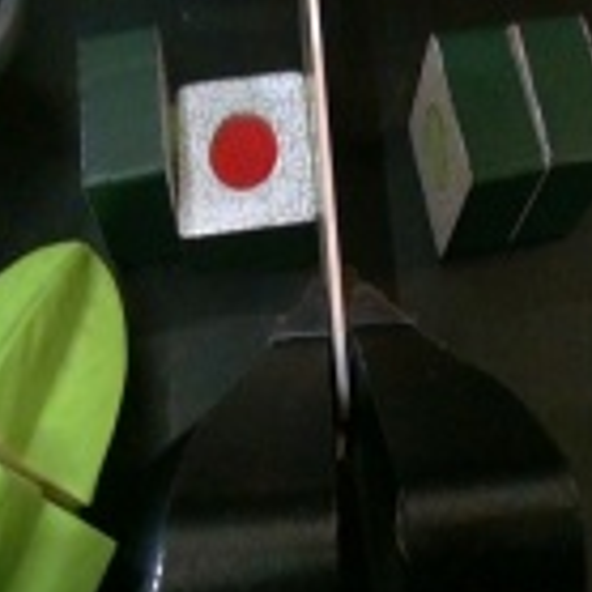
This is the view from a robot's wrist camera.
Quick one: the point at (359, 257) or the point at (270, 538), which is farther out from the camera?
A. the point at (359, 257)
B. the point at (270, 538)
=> A.
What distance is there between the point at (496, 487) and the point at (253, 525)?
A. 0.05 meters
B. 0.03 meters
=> B.
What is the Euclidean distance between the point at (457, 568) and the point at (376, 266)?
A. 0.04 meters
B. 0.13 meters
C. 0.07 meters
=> B.
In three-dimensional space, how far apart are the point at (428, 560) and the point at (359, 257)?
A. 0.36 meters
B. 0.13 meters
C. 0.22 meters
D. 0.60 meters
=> B.
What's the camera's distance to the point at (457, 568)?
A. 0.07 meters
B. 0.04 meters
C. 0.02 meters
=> A.
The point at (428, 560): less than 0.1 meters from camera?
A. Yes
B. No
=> A.
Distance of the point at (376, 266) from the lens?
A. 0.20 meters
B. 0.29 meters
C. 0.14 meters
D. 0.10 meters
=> A.
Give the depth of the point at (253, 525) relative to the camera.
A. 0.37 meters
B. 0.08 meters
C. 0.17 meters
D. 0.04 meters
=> B.
